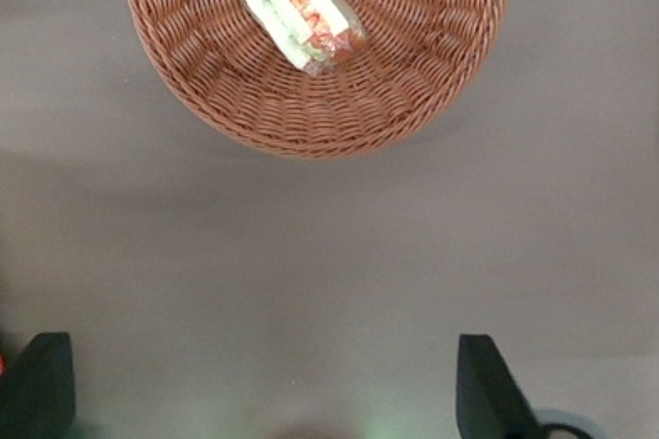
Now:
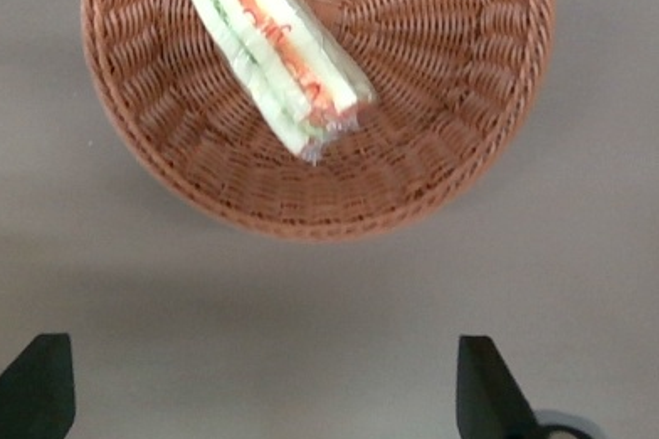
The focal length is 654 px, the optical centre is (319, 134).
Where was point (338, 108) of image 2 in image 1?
[334, 32]
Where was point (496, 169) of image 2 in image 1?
[468, 103]
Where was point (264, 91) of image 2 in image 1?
[275, 21]
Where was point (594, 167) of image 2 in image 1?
[551, 102]
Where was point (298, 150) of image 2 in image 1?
[302, 65]
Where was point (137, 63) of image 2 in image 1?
[168, 8]
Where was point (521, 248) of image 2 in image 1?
[491, 173]
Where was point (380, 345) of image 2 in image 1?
[371, 260]
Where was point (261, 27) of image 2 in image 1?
out of view
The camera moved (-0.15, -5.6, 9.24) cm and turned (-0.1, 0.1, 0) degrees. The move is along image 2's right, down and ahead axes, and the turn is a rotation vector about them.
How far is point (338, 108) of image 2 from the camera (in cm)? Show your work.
Same point in image 1: (334, 32)
Lens distortion: small
Without the rotation = (334, 32) rotated by (0.1, -0.1, 0) degrees = (333, 31)
Disparity in y = 31 - 108 = -77 px
Pixels from centre = 31 - 134 = -103 px
Depth = (focal length × move down - pixels from centre × move ahead) / disparity = (654 × (-5.6) - (-103) × 9.24) / (-77) = (-3662.4 - (-951.72)) / (-77) = -2710.68 / (-77) = 35.2 cm
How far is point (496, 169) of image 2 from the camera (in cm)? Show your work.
Same point in image 1: (468, 103)
Lens distortion: small
Without the rotation = (468, 103) rotated by (0.1, -0.1, 0) degrees = (467, 102)
Disparity in y = 102 - 169 = -67 px
Pixels from centre = 102 - 134 = -32 px
Depth = (focal length × move down - pixels from centre × move ahead) / disparity = (654 × (-5.6) - (-32) × 9.24) / (-67) = (-3662.4 - (-295.68)) / (-67) = -3366.72 / (-67) = 50.2 cm
